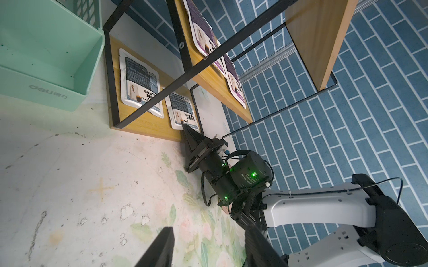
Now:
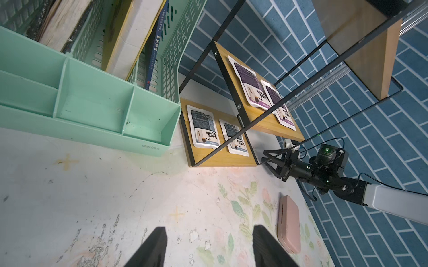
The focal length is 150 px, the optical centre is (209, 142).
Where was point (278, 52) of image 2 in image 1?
[234, 13]
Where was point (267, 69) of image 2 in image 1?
[221, 31]
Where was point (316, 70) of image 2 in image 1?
[264, 47]
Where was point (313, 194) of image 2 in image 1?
hidden
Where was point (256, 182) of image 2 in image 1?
hidden
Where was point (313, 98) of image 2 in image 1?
[258, 76]
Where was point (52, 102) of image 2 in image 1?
out of view
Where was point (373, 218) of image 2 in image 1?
[287, 179]
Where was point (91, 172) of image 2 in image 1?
out of view
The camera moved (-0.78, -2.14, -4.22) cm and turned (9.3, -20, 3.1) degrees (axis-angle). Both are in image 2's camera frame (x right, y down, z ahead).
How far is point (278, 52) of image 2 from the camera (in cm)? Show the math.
Match in image 1: (234, 13)
Lens distortion: small, but non-square pixels can throw off triangulation
Depth: about 55.8 cm
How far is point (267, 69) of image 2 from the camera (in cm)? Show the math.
Match in image 1: (221, 31)
Lens distortion: small, but non-square pixels can throw off triangulation
Depth: about 61.0 cm
